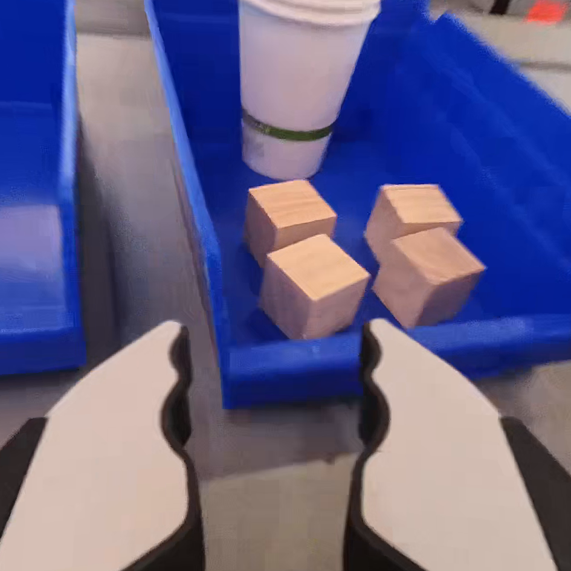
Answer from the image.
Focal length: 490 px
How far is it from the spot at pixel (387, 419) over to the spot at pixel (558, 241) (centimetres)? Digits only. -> 23.7
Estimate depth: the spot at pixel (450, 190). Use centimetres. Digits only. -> 36.1
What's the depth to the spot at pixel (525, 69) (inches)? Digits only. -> 25.8
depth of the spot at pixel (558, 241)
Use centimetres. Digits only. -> 28.0
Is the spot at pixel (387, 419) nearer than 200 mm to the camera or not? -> Yes
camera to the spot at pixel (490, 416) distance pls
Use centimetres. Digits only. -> 8.9
